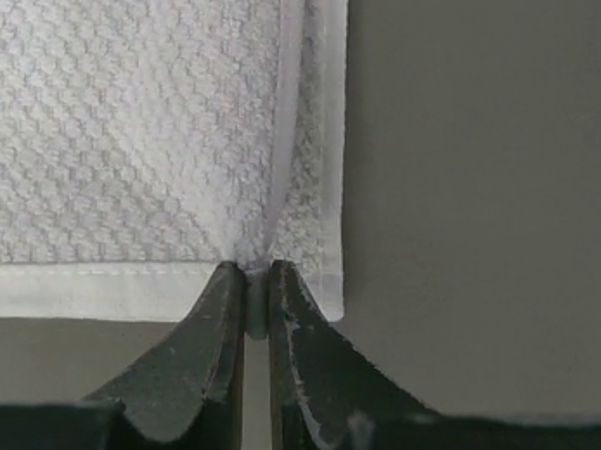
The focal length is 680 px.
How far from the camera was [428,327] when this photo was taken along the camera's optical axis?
175 millimetres

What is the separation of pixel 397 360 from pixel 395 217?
0.038 m

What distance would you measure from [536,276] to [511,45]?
56 mm

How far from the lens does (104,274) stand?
0.550ft

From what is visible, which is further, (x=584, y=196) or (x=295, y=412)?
(x=584, y=196)

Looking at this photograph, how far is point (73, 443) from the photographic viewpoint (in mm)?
33

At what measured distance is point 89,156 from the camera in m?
0.164

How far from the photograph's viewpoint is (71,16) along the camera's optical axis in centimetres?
15.9

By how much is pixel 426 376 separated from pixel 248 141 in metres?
0.076

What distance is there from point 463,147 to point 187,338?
92mm

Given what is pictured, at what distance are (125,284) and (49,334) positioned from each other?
0.033 metres

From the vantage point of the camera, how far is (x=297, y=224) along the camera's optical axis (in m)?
0.164

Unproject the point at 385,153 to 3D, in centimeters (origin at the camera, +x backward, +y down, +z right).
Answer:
(-16.6, -1.8, 2.1)

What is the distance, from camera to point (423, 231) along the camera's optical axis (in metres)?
0.169

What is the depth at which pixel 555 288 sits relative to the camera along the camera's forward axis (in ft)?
0.556

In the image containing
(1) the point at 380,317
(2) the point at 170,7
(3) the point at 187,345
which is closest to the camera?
(3) the point at 187,345

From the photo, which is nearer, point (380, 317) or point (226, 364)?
point (226, 364)

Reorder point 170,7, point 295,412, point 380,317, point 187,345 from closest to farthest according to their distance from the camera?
1. point 295,412
2. point 187,345
3. point 170,7
4. point 380,317

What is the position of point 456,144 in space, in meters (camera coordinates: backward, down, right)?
(-0.164, -0.019, 0.037)

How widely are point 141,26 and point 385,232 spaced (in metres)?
0.078

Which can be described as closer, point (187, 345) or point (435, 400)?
point (187, 345)

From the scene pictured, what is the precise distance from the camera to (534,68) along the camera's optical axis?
158 millimetres

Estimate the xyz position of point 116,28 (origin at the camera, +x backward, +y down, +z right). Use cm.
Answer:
(-15.9, -4.7, -4.4)
